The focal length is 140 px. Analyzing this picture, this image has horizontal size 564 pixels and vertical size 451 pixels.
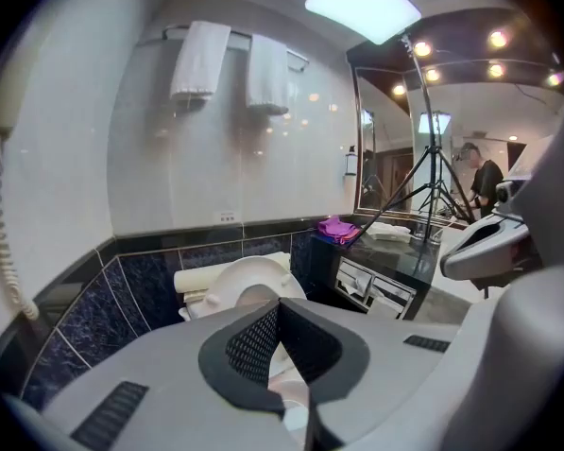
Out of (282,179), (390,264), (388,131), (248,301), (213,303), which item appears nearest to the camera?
(213,303)

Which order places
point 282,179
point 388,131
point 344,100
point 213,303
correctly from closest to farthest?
1. point 213,303
2. point 282,179
3. point 344,100
4. point 388,131

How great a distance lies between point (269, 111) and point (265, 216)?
0.379 meters

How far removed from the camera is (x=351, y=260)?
1.726 feet

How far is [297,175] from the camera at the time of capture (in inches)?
23.40

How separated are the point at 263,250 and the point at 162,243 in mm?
375

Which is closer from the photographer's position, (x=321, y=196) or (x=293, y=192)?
(x=293, y=192)

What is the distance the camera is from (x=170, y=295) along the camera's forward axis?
0.427 meters

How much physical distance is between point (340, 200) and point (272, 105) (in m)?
0.588

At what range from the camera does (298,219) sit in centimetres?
64.6

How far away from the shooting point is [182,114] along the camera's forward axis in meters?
0.329

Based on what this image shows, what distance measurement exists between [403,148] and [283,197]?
90.5 cm

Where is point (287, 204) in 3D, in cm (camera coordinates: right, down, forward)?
(2.4, -8.9, 60.2)

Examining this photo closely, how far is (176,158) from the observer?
1.175 ft

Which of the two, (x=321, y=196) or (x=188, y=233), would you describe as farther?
(x=321, y=196)

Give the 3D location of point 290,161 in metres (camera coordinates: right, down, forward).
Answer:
(0.036, -0.266, 0.563)

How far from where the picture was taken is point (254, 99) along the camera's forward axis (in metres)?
0.359

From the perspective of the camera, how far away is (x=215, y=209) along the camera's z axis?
460 mm

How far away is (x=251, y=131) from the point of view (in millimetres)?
457

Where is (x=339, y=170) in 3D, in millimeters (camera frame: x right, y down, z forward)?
(311, -297, 719)

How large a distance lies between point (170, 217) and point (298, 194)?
19.59 inches

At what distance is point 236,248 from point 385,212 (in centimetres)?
88.9

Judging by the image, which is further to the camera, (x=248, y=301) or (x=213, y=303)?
(x=248, y=301)
